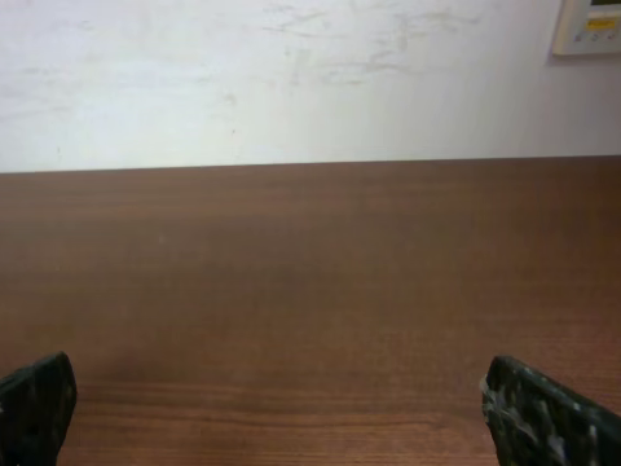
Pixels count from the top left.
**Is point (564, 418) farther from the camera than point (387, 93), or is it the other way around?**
Point (387, 93).

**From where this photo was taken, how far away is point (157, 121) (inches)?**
About 23in.

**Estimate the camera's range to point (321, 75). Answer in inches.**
About 22in.

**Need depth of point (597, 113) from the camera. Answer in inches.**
About 24in.

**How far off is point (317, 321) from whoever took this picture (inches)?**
About 14in.

